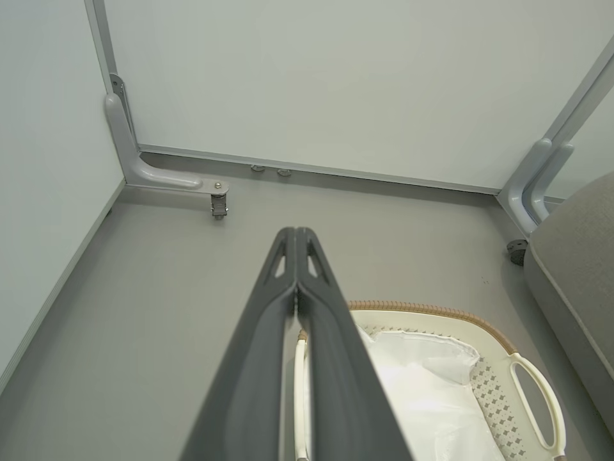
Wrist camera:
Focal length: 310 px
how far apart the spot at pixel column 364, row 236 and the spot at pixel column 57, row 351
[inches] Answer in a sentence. The vector from the spot at pixel column 364, row 236 to the spot at pixel column 57, row 351 has a length of 24 in.
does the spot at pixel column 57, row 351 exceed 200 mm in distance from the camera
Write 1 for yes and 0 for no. 1
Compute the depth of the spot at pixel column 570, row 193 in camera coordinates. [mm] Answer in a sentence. Seen from the camera, the spot at pixel column 570, row 193 lies at a depth of 871 mm.
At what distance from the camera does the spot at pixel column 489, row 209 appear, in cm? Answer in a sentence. The distance between the lens and the spot at pixel column 489, row 209 is 90 cm.
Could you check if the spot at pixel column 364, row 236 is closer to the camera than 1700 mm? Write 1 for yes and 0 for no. 1
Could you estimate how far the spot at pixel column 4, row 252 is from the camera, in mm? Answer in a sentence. Along the camera's viewing axis, the spot at pixel column 4, row 252 is 328 mm out.
